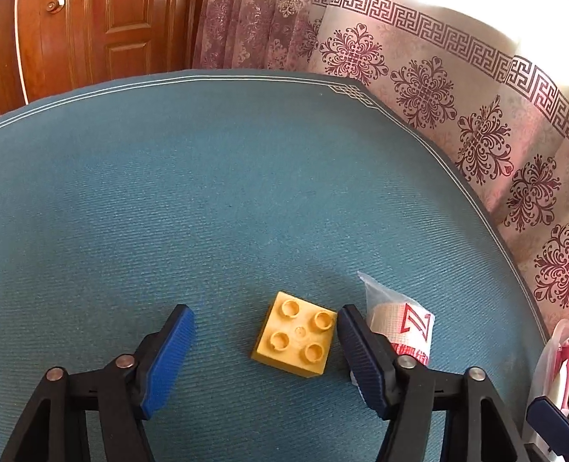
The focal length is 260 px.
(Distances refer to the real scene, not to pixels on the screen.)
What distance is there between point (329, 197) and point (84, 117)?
0.869 ft

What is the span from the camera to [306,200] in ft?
0.606

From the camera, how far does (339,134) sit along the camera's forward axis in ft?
0.871

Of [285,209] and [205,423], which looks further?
[285,209]

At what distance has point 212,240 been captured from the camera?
14.6 cm

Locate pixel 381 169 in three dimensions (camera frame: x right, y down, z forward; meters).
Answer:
(0.097, -0.061, 0.241)

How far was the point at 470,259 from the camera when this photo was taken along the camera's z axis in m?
0.198

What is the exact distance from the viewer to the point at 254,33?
451mm

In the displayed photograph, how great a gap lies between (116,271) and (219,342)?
2.67 inches

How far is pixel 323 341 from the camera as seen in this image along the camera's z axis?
0.107 m

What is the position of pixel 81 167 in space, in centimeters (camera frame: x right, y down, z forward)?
(-15.9, -5.2, 15.6)

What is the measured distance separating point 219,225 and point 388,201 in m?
0.142

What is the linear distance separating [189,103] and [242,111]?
60 mm

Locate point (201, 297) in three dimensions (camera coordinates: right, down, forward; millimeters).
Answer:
(-42, 33, 124)

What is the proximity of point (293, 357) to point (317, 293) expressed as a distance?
0.151 feet

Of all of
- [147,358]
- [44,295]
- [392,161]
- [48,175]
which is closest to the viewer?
[147,358]

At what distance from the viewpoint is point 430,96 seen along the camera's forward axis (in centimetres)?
35.5

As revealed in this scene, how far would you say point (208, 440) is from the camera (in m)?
0.083

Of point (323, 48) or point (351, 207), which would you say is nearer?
point (351, 207)

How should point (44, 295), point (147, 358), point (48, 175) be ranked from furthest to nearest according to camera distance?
point (48, 175) > point (44, 295) > point (147, 358)

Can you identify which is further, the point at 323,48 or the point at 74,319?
the point at 323,48

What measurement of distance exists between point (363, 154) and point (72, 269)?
0.864ft

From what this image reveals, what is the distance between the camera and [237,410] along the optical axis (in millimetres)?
95
